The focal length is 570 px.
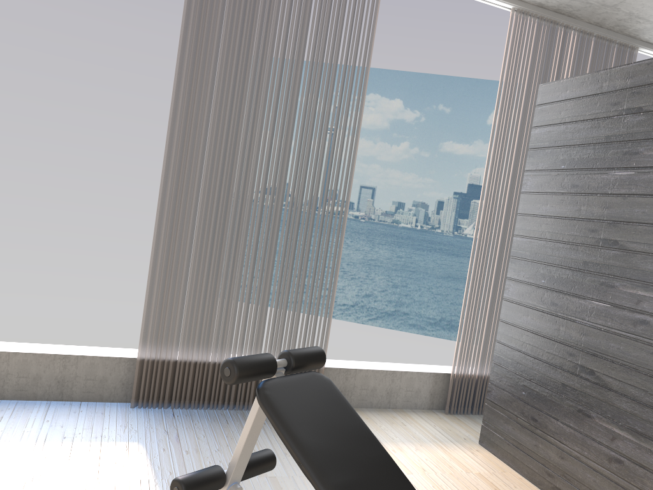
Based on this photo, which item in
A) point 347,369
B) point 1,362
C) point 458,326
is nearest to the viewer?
point 1,362

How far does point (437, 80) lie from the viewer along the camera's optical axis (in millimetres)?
31789

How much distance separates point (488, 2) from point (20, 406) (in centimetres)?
365

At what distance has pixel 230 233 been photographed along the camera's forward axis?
127 inches

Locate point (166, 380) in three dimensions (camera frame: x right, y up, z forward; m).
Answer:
(-0.91, -0.77, 3.21)

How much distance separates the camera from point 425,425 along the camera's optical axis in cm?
357

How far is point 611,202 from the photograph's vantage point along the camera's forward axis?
2678mm

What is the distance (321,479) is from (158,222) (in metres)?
1.94

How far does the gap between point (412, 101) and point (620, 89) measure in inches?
1199

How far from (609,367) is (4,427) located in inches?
112

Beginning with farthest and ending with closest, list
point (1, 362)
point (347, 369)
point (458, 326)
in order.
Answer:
point (458, 326), point (347, 369), point (1, 362)

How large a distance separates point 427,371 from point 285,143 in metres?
1.83

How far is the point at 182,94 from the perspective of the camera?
3.06 m

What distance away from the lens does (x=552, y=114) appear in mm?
3130

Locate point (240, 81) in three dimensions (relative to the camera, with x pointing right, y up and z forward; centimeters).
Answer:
(-48, 91, 315)

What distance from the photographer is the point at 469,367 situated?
12.7 feet

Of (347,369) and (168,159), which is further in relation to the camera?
(347,369)

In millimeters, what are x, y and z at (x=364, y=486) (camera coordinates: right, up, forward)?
(108, -687, 1610)

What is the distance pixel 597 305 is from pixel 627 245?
0.32 m

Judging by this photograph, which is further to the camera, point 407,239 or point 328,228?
point 407,239

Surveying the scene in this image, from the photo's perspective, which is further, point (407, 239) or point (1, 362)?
point (407, 239)

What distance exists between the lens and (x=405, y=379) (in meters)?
3.79

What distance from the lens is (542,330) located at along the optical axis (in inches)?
118
